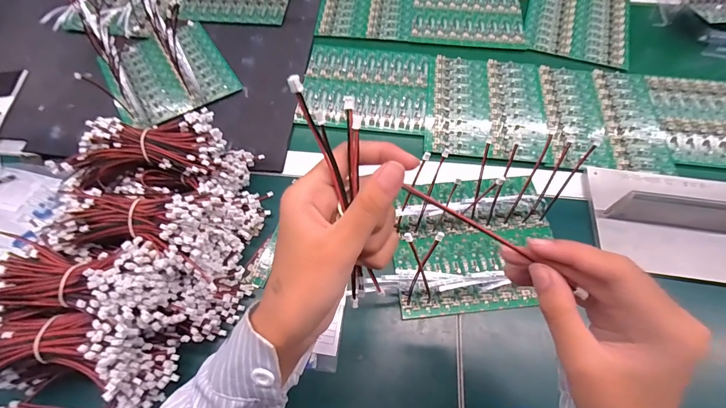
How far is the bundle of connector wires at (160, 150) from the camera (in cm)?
42.3
